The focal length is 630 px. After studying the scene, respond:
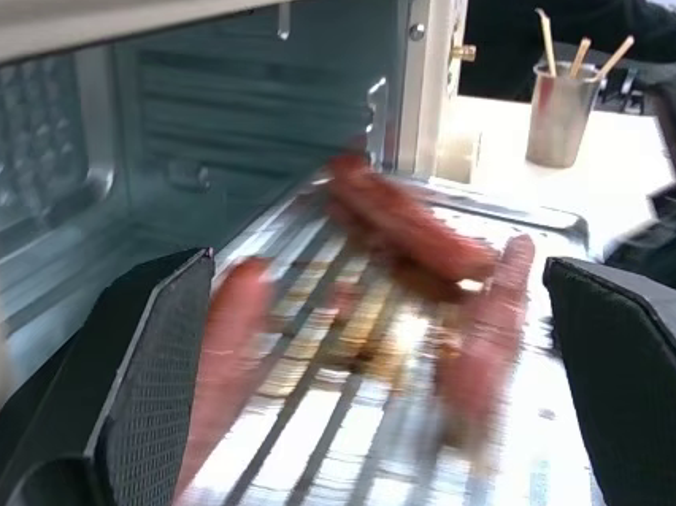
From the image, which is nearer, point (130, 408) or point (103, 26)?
point (130, 408)

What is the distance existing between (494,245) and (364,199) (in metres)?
0.074

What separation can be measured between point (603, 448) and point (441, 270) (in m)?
0.200

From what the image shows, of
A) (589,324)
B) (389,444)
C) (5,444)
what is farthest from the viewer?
(389,444)

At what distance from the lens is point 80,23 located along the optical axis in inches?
3.64

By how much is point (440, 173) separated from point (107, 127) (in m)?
0.208

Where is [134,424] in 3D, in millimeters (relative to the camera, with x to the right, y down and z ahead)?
(-22, 18, 68)

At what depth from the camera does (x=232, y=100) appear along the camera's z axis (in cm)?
39.0

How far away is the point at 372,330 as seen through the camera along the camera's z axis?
0.258m

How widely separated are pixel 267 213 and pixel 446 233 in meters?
0.117

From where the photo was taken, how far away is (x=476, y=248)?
11.30 inches

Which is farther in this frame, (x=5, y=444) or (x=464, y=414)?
(x=464, y=414)

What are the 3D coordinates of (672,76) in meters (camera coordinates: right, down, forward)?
(0.107, -0.057, 0.197)

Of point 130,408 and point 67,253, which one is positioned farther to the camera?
point 67,253

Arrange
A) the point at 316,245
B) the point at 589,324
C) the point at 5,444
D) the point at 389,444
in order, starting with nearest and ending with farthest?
the point at 5,444 < the point at 589,324 < the point at 389,444 < the point at 316,245

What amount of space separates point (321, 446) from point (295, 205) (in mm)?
183

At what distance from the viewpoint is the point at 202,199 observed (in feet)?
1.337

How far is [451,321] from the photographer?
25.9 cm

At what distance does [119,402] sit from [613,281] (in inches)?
2.55

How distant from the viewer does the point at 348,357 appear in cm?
24.4

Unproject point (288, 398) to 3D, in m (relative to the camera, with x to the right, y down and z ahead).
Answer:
(-0.018, 0.052, 0.224)

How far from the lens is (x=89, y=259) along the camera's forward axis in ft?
1.162

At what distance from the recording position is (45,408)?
0.215 feet
